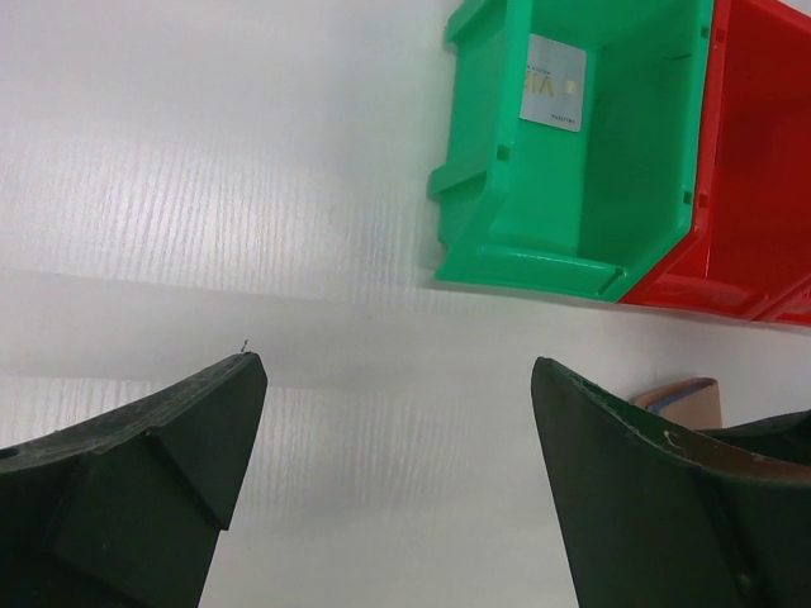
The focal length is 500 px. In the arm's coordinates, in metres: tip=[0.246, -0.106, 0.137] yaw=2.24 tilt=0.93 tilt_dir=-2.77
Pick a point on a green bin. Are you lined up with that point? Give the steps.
Green bin: pixel (561, 189)
Going straight down, the gripper lands at: (319, 335)
Error right in the picture ~ 0.155 m
Error up in the picture ~ 0.091 m
Picture right, in the arm's axes = (cos(yaw), sin(yaw)) = (cos(2.24), sin(2.24)) = (-0.620, 0.784)
Picture up, in the arm's axes = (-sin(yaw), cos(yaw)) = (-0.784, -0.620)
Move = error right * picture right + error up * picture up = 0.155 * (-0.620, 0.784) + 0.091 * (-0.784, -0.620) = (-0.167, 0.065) m
Goal = tip + move = (0.246, -0.106) + (-0.167, 0.065) = (0.079, -0.041) m
Length of the move = sqrt((-0.167)**2 + 0.065**2) = 0.179 m
Lined up (within 0.02 m)? 0.179 >= 0.02, so no
